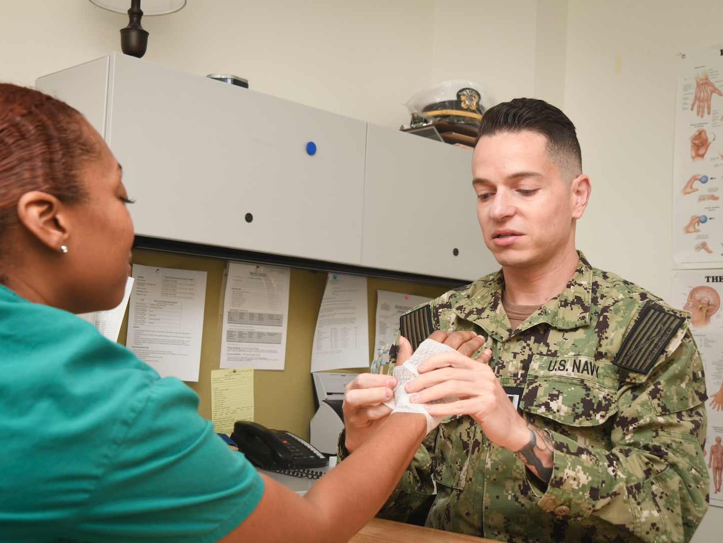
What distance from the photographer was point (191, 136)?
1567 mm

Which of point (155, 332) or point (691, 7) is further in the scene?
point (691, 7)

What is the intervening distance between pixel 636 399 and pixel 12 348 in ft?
3.15

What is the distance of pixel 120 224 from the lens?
682 mm

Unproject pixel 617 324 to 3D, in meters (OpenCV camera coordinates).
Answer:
(0.47, 0.10, 1.23)

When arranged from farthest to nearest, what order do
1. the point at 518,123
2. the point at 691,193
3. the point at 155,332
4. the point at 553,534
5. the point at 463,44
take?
1. the point at 463,44
2. the point at 691,193
3. the point at 155,332
4. the point at 518,123
5. the point at 553,534

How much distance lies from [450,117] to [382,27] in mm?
628

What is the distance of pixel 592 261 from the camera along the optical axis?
2408mm

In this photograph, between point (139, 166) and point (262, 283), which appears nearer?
point (139, 166)

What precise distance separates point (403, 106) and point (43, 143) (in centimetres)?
217

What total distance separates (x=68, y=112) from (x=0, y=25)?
1.19m

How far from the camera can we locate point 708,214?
2148 mm

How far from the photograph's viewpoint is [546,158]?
1.35m

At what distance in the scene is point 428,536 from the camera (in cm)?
105

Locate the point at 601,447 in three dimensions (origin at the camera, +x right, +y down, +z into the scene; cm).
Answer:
(42, 30, 116)

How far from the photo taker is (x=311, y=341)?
7.08 ft

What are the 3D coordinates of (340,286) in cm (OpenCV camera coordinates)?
(-7, 5, 219)

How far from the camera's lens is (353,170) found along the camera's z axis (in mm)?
1914

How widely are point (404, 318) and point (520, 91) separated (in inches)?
55.5

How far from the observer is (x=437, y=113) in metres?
2.23

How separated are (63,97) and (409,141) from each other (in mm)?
999

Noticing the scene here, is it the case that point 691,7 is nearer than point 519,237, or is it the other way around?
point 519,237

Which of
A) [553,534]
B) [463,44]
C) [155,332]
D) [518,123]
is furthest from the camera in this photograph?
[463,44]
